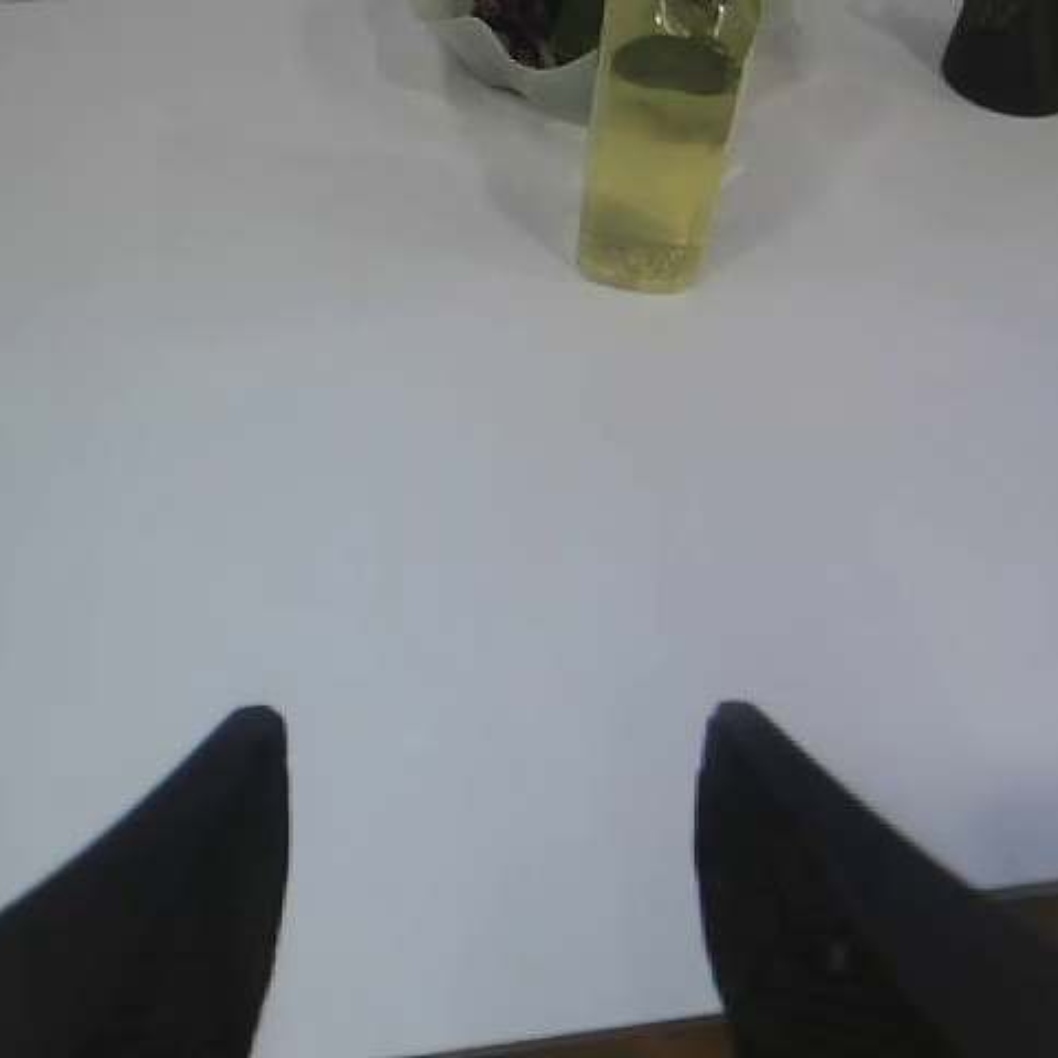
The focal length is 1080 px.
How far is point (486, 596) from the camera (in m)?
0.392
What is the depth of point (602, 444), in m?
0.432
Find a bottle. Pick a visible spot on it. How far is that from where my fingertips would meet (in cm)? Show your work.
Where the fingertips would meet: at (494, 777), depth ≈ 12.0 cm
Bottle: at (673, 54), depth ≈ 41.7 cm
Forward = object depth − fingertip depth = 41.7 − 12.0 = 29.7 cm
Right of the fingertips ≈ 7.4 cm
Down from the fingertips ≈ -19.9 cm
Straight-line distance = √(forward² + right² + down²) = √(29.7² + 7.4² + (-19.9)²) = 36.5 cm
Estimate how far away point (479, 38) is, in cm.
56.3
